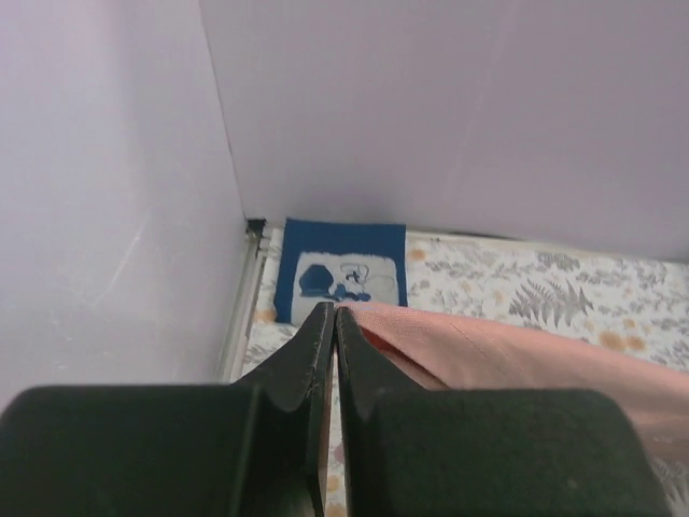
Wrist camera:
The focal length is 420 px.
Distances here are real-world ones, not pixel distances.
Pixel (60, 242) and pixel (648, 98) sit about 718 millimetres from each other.
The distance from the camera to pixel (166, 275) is 475 millimetres.
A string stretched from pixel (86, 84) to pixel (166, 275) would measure 219 millimetres.
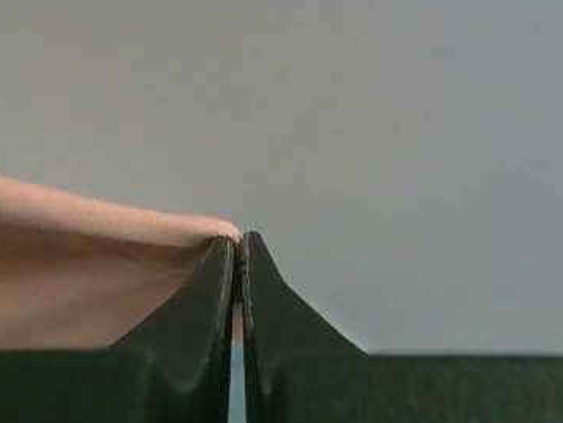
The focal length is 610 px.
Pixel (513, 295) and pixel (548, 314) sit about 38 millimetres from each other.
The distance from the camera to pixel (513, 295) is 597 millimetres.
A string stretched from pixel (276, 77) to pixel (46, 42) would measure 218 millimetres.
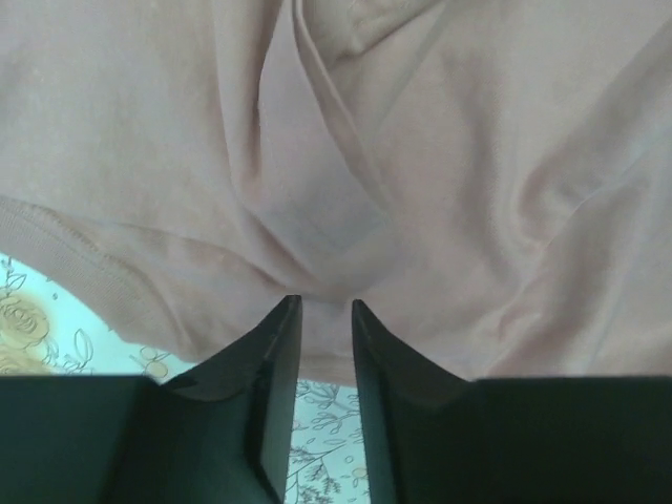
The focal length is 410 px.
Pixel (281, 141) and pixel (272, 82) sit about 17 millimetres from each other.
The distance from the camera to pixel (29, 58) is 137 millimetres.
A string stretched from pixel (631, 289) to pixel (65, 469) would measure 202 millimetres.
